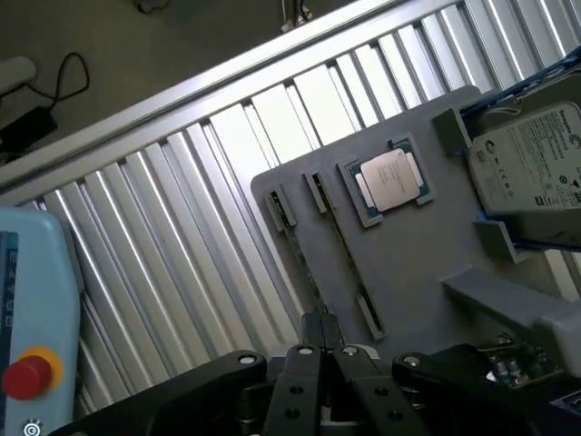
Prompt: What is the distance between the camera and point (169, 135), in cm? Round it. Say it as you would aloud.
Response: thirty-one centimetres

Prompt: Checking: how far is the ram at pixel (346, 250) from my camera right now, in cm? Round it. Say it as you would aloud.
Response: twenty-nine centimetres

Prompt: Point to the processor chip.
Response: (390, 178)

